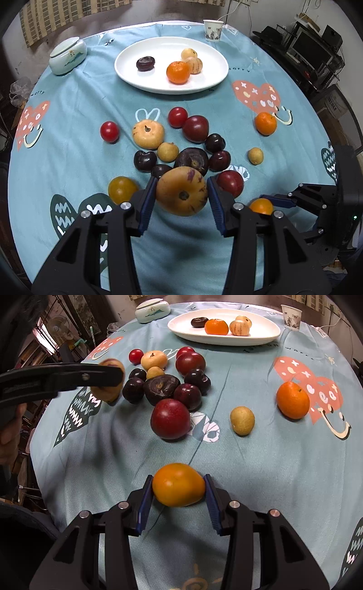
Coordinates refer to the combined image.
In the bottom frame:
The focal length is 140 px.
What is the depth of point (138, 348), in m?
0.264
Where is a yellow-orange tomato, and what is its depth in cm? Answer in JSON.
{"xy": [178, 485], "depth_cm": 9.6}
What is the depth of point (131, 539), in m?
0.111
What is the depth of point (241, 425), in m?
0.121
